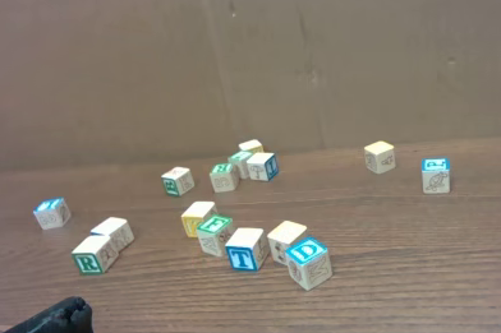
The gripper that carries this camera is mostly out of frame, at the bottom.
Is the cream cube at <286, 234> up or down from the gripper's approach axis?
down
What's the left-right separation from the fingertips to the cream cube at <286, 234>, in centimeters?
left by 2.5 centimeters
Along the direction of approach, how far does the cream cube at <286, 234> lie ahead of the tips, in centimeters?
about 27.0 centimeters
